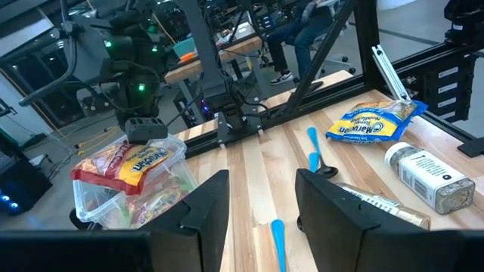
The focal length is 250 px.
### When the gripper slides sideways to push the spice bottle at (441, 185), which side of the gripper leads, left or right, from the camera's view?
right

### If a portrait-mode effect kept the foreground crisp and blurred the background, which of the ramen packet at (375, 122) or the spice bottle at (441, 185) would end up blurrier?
the ramen packet

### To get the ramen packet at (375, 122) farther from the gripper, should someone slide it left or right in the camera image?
right

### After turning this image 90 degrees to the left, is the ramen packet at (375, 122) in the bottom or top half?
top

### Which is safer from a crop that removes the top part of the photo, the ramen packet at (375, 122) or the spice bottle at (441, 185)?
the spice bottle

